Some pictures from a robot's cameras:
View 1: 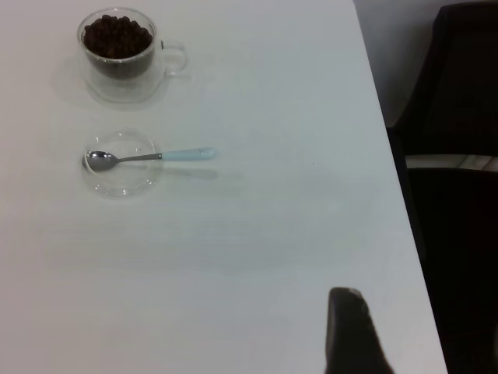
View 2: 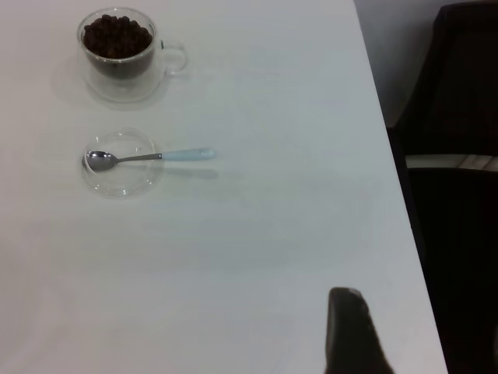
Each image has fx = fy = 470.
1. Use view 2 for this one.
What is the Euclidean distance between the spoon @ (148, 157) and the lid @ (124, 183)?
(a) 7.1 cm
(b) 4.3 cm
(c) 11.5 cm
(b)
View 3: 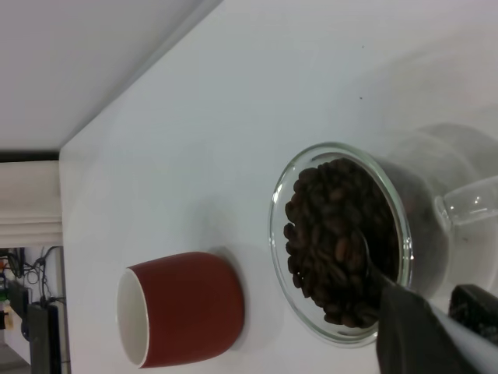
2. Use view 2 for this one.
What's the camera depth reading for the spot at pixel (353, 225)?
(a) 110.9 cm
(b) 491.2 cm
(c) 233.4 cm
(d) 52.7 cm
(d)
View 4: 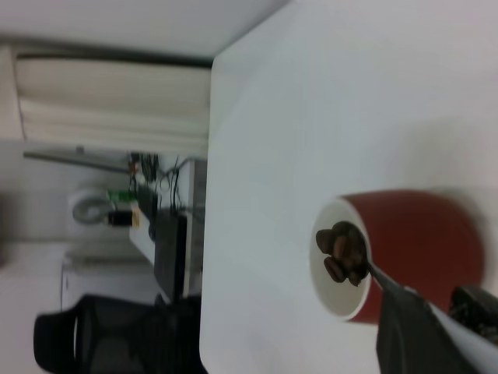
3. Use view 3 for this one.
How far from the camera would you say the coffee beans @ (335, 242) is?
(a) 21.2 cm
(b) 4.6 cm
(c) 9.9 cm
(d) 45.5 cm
(a)
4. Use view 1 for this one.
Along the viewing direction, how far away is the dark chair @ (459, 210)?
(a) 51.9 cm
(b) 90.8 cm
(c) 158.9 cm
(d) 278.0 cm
(b)
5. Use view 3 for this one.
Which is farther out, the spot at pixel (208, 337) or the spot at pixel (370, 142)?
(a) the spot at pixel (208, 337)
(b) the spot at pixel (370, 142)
(a)
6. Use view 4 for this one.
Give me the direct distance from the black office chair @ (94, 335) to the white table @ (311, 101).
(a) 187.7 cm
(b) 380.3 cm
(a)
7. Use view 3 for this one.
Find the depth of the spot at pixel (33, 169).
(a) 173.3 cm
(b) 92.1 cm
(b)
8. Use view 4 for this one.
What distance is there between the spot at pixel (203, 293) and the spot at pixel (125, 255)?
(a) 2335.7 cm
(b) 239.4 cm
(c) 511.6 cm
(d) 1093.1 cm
(b)
